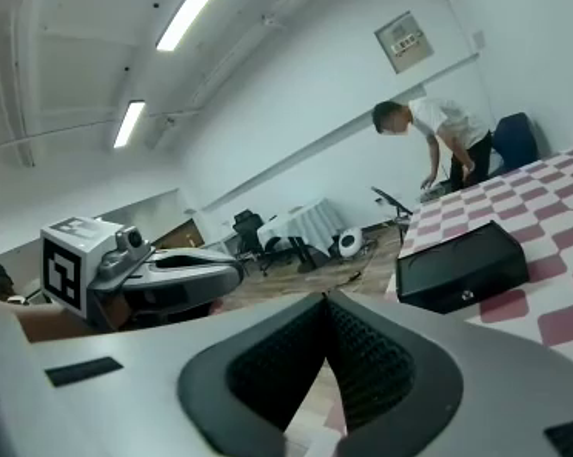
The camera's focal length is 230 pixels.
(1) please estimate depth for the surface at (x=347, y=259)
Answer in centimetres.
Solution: The depth is 278 cm.
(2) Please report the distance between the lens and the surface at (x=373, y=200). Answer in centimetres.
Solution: About 287 cm from the camera.
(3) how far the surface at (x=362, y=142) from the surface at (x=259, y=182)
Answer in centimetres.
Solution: Best guess: 192 cm.
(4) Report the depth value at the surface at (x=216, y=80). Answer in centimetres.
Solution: 315 cm, roughly.
